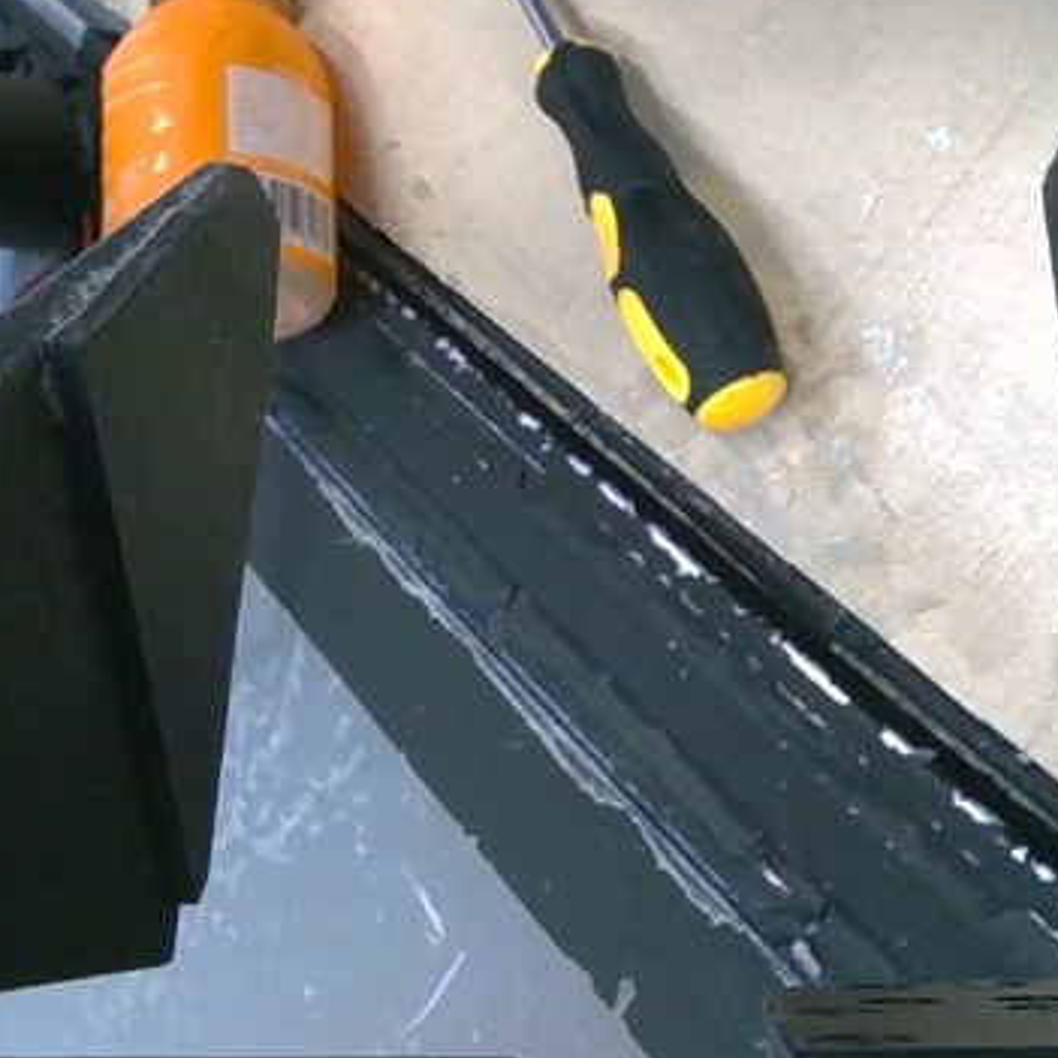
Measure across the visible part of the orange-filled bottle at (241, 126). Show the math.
Physical size ≈ 6.7 cm
Opposite edges: (97, 126), (345, 126)
Size in pixels = 345 - 97 = 248 px
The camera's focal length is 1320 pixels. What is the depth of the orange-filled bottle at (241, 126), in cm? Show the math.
Distance from the camera = focal length × physical size / size in pixels = 1320 × 6.7 / 248 = 35.7 cm
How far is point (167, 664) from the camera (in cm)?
11.0
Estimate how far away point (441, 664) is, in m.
0.355
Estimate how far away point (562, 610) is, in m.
0.327
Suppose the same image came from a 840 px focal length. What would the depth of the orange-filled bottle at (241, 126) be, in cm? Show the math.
Distance from the camera = focal length × physical size / size in pixels = 840 × 6.7 / 248 = 22.7 cm
